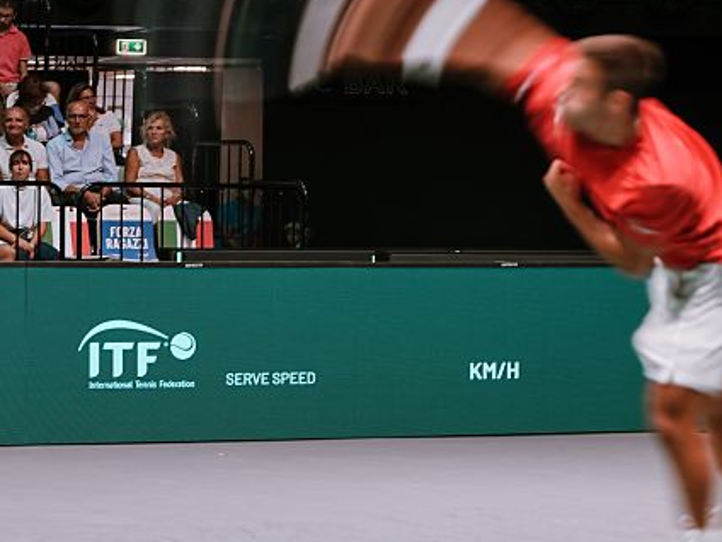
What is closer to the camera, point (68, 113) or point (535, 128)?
point (535, 128)

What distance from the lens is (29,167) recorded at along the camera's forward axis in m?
17.1

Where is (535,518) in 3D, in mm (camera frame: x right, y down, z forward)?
(913, 1303, 12666)

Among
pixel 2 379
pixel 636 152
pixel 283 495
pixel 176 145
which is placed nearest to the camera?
pixel 636 152

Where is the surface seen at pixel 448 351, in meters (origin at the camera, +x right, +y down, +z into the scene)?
(0.63, 0.58, 17.31)

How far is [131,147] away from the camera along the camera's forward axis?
59.0 ft

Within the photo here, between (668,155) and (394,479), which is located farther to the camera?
(394,479)

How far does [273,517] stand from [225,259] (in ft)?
14.6

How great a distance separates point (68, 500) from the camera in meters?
13.1

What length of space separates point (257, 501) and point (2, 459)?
266 centimetres

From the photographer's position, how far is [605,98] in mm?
7984

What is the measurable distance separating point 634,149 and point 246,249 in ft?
30.2

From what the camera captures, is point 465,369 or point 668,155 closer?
point 668,155

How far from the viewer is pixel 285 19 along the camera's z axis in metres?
25.1

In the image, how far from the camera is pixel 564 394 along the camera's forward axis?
57.7 feet

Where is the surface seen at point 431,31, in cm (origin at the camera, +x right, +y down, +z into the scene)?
(41, -140, 1394)

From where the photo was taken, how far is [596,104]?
7.98 metres

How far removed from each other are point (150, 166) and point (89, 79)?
460 centimetres

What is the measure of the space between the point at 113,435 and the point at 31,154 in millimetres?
2361

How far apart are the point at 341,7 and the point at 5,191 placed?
669 centimetres

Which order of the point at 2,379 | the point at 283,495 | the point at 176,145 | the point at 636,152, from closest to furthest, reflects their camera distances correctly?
the point at 636,152
the point at 283,495
the point at 2,379
the point at 176,145

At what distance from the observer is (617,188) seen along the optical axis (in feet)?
27.2

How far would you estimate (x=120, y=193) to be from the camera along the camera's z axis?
17199mm
